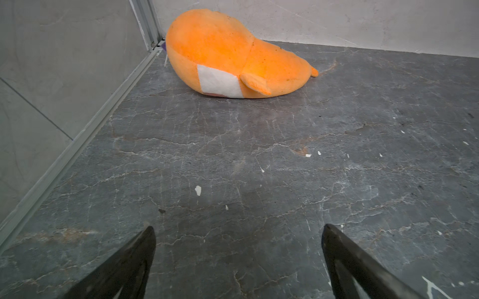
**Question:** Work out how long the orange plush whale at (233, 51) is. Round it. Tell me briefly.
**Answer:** Somewhere around 16 cm.

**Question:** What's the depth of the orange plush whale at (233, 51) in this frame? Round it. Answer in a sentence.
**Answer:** Its depth is about 20 cm.

